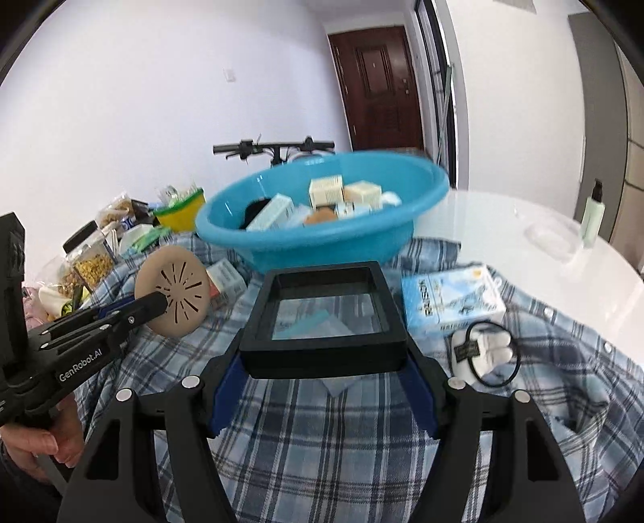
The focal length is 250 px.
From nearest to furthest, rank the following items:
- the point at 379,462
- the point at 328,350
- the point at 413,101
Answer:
1. the point at 328,350
2. the point at 379,462
3. the point at 413,101

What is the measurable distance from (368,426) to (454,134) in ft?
8.304

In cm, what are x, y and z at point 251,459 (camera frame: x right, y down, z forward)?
(-5.4, 14.9, 14.6)

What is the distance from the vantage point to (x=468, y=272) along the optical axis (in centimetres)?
20.1

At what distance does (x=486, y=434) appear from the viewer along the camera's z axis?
11.9 centimetres

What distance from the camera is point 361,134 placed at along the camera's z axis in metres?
3.656

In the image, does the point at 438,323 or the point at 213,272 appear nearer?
the point at 438,323

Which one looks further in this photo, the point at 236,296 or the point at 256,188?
the point at 256,188

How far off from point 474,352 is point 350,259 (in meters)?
0.144

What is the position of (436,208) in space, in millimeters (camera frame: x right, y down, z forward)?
(206, -107, 397)

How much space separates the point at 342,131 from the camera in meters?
3.291

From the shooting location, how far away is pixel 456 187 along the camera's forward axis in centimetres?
215.0

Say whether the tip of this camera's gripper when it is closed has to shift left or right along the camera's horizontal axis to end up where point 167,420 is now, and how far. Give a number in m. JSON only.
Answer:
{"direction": "left", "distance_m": 0.045}

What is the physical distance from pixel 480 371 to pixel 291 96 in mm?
2242

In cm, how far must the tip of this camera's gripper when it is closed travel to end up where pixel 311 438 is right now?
9.7

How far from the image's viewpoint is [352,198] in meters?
0.388

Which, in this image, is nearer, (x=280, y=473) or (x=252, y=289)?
(x=280, y=473)

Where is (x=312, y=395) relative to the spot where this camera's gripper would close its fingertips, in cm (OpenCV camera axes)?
(-0.8, 6.9, 5.9)

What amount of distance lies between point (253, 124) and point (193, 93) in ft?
1.693

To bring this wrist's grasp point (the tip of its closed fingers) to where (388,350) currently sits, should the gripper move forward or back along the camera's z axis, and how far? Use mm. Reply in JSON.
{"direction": "back", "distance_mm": 40}

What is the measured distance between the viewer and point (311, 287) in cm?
14.0

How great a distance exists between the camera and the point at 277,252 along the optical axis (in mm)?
233

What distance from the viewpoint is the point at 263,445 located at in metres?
0.155

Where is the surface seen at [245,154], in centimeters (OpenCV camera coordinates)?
(-27.9, -42.6, 82.0)

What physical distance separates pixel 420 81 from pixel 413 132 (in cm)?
94.5

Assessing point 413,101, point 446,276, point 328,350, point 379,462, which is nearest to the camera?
point 328,350

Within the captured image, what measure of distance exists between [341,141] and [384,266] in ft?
11.334
